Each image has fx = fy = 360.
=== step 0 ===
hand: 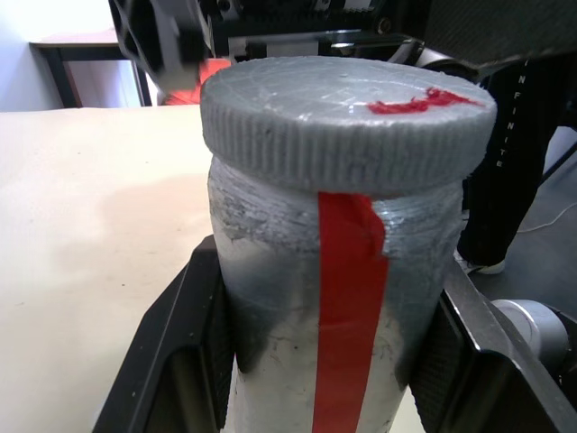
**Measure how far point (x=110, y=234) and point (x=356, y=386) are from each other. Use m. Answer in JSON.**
{"result_m": 0.324}

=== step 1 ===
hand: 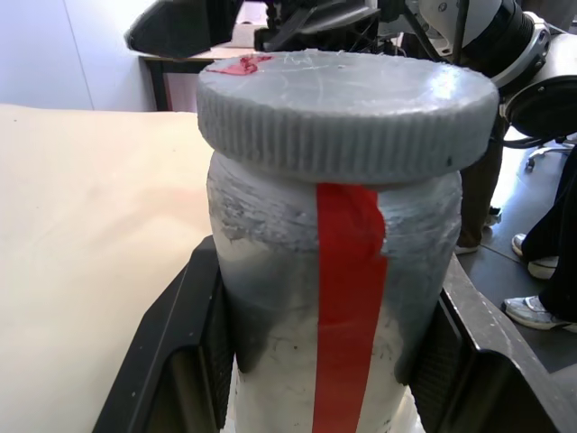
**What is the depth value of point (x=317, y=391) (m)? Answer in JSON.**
{"result_m": 0.069}

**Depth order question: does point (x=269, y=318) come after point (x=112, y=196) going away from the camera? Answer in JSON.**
{"result": false}

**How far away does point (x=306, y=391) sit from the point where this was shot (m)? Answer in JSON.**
{"result_m": 0.069}

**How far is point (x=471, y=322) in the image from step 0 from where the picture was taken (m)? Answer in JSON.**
{"result_m": 0.061}

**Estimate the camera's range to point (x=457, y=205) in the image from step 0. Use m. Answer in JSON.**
{"result_m": 0.060}

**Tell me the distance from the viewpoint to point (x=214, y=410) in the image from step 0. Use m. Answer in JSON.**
{"result_m": 0.065}

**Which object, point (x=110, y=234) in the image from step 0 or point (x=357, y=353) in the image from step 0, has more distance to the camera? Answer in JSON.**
{"result": "point (x=110, y=234) in the image from step 0"}

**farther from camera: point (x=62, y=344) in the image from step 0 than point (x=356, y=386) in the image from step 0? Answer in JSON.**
{"result": true}

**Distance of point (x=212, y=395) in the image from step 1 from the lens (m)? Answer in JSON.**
{"result_m": 0.064}

